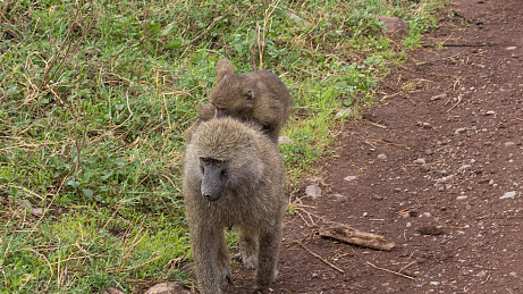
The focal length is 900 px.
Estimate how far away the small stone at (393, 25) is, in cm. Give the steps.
Opposite edges: (377, 17), (408, 29)
Actual size: about 29.8 cm
Apparent size = sqrt((408 - 377)^2 + (29 - 17)^2) = 33 px
Distance from the camera = focal length * actual size / apparent size = 900 * 29.8 / 33 = 812.7 cm
